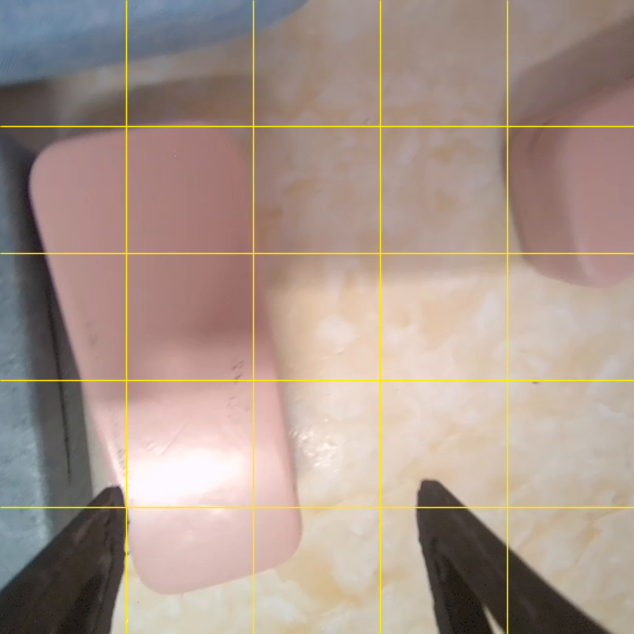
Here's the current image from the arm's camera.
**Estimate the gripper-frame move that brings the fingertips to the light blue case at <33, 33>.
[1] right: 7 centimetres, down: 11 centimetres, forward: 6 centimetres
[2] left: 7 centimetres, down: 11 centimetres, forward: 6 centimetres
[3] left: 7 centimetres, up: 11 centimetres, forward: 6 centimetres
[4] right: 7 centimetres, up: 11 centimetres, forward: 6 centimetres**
3

